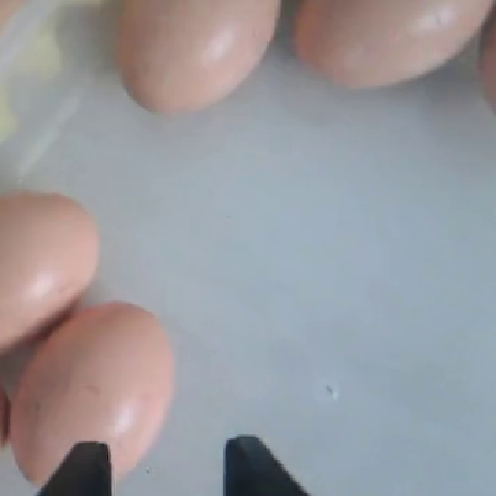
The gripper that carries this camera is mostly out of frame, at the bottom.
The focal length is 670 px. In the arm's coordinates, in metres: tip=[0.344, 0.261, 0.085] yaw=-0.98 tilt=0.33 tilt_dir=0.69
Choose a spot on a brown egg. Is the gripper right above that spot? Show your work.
Brown egg: pixel (92, 392)
Where the gripper would land: (167, 418)
Error right in the picture ≈ -0.019 m
Error up in the picture ≈ 0.008 m
Picture right, in the arm's axes = (cos(yaw), sin(yaw)) = (cos(-0.98), sin(-0.98)) = (0.557, -0.830)
Picture up, in the arm's axes = (-sin(yaw), cos(yaw)) = (0.830, 0.557)
Move = error right · picture right + error up · picture up = -0.019 · (0.557, -0.830) + 0.008 · (0.830, 0.557) = (-0.004, 0.020) m
Goal = tip + move = (0.344, 0.261) + (-0.004, 0.020) = (0.340, 0.281) m
Distance to move = √((-0.004)² + 0.020²) = 0.02040 m
Lined up (within 0.02 m)? 0.02040 ≥ 0.02, so no
